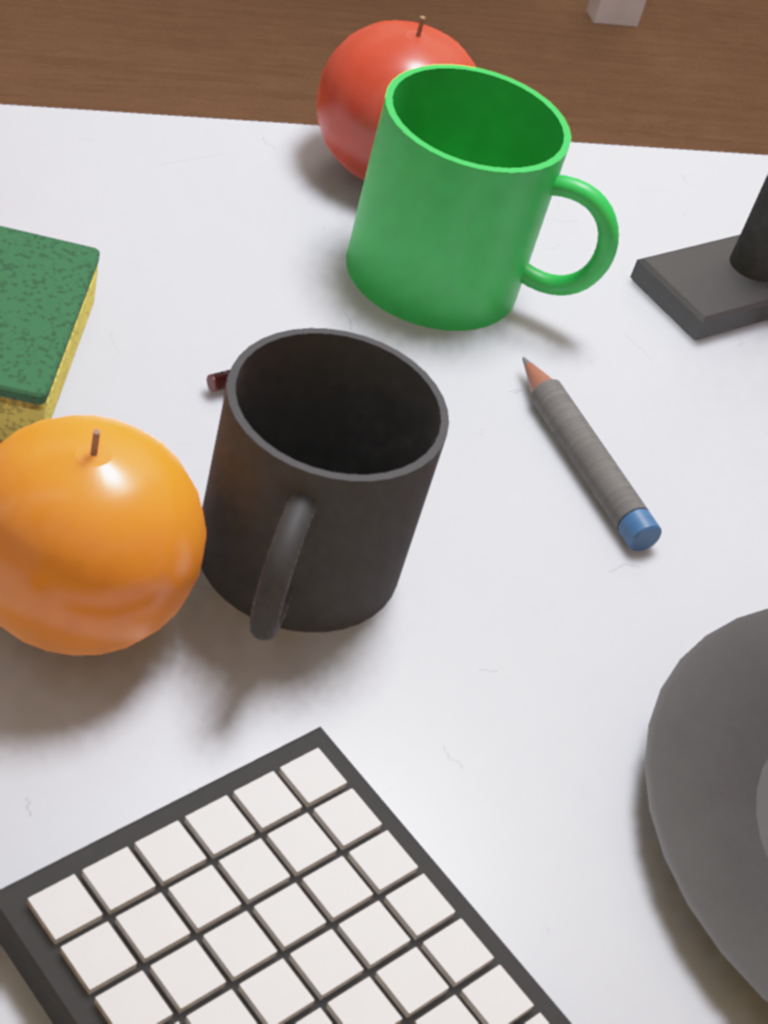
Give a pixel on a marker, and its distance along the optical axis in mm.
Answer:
[592, 460], 692 mm

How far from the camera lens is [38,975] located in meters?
0.475

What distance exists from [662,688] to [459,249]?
0.228 metres

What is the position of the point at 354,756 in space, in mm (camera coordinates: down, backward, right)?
(86, -572, -10)

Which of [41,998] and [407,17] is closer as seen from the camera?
[41,998]

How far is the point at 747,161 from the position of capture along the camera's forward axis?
92.8cm

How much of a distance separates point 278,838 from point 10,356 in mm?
229

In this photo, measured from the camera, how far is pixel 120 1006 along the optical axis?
0.469m

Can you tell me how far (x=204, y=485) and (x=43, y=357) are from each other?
0.080m

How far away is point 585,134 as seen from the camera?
7.650 ft

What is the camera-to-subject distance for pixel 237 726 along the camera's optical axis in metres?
0.570

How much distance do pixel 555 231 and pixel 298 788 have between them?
0.396 m

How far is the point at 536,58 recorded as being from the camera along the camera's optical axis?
8.067 ft

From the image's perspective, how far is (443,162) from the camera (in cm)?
69.5

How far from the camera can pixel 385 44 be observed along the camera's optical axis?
0.779m

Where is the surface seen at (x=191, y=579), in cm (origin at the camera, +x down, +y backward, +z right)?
(2.3, -55.7, -6.6)

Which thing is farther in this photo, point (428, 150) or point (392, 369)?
point (428, 150)
